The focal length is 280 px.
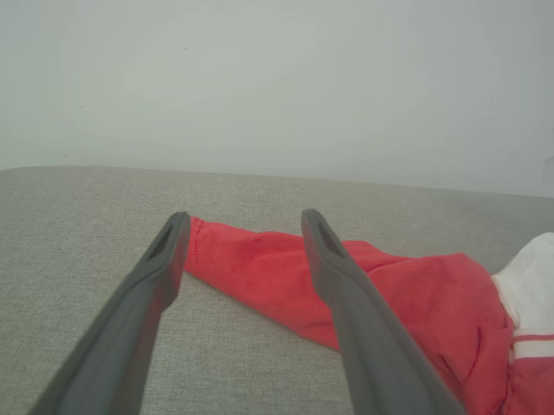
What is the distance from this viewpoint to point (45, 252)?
24.6 cm

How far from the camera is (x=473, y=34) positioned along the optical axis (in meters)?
0.523

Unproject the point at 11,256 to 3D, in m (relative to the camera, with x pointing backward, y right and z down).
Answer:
(-0.238, -0.244, 0.045)

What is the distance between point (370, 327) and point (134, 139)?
622 millimetres

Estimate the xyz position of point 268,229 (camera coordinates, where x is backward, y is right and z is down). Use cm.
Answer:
(-31.1, -1.0, 2.4)

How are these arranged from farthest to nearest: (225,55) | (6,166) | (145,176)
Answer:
(6,166) > (225,55) > (145,176)

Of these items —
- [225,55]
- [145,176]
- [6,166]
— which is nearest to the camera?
[145,176]

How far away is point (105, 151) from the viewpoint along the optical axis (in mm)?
579

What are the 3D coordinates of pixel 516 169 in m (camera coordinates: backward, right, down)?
(-0.689, 0.569, -0.090)

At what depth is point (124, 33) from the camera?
46.5 centimetres

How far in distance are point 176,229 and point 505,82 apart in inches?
29.13

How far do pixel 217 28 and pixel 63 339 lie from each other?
1.653ft

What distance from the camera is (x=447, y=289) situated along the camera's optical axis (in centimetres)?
19.8

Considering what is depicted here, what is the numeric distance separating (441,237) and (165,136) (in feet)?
1.696

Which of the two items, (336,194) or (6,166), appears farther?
(6,166)

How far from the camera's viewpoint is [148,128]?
56.0 cm

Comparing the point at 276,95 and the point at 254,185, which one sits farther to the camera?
the point at 276,95

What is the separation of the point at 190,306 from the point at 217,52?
1.500ft

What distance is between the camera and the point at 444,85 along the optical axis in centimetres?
56.7

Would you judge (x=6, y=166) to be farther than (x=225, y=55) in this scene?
Yes

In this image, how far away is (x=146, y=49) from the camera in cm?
48.3

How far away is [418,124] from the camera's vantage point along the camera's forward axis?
1.992 ft

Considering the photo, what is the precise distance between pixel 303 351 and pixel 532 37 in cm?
71.9
